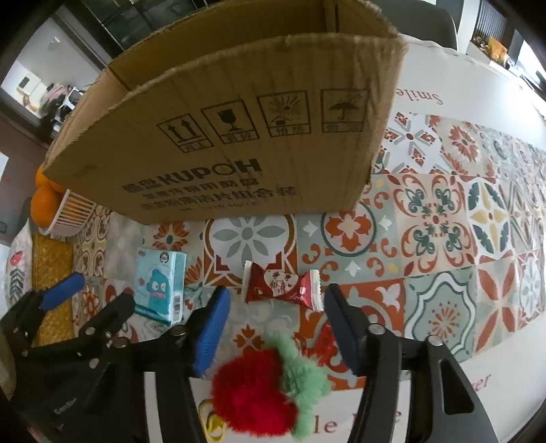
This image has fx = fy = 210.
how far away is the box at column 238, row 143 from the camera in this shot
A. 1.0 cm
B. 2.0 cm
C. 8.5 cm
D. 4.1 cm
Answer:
C
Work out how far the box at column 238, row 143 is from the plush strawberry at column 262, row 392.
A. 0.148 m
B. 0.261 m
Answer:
A
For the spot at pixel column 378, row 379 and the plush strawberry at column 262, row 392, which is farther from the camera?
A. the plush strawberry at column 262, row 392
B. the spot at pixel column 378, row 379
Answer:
A
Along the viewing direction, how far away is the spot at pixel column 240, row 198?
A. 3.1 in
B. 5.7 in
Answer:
B
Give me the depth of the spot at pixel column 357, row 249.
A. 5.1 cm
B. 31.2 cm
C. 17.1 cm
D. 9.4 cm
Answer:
C
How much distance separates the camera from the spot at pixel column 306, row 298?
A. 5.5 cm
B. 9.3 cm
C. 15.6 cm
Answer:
C
